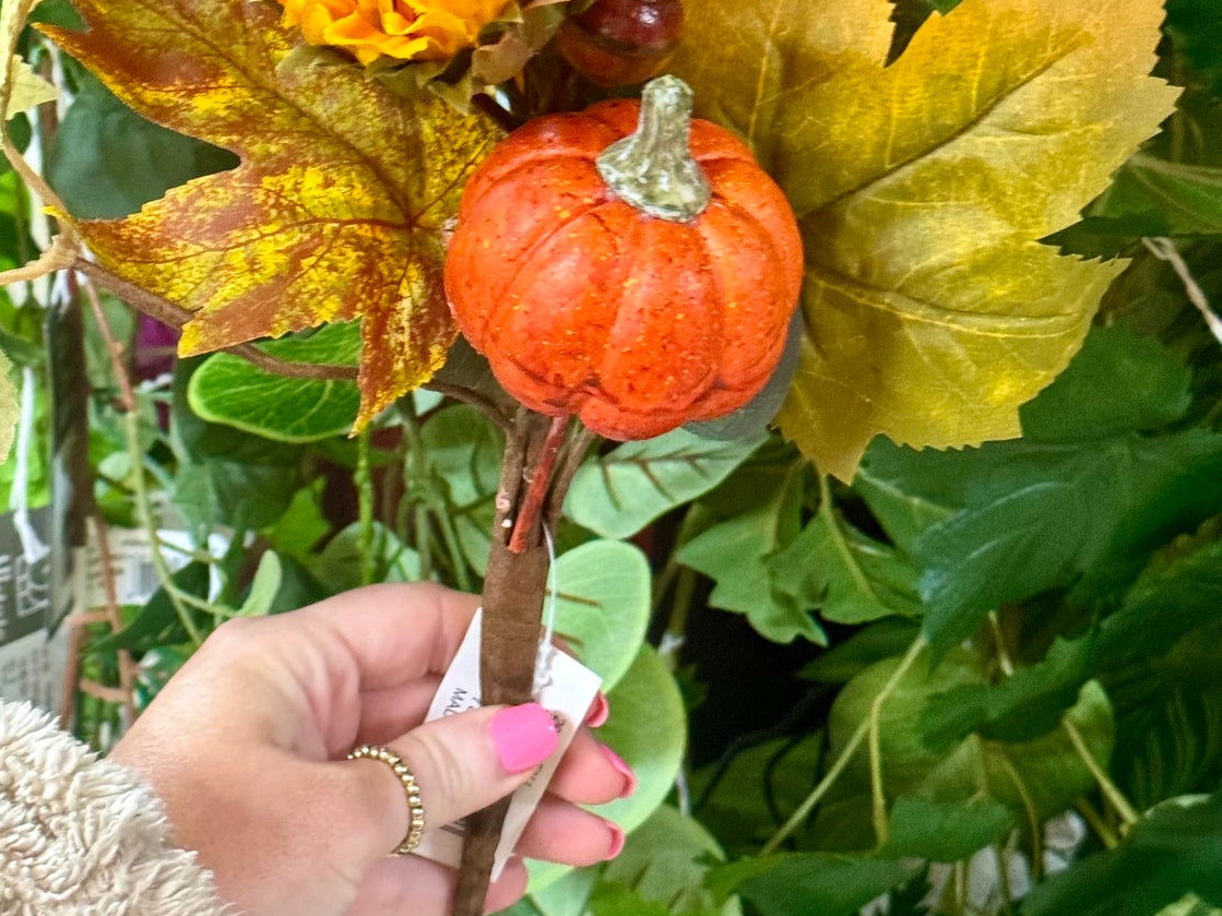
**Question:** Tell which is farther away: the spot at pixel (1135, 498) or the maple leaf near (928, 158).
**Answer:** The spot at pixel (1135, 498) is further away.

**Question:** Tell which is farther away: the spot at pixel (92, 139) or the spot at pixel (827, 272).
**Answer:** The spot at pixel (92, 139) is further away.

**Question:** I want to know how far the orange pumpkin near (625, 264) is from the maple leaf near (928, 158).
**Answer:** 7.2 cm or so.

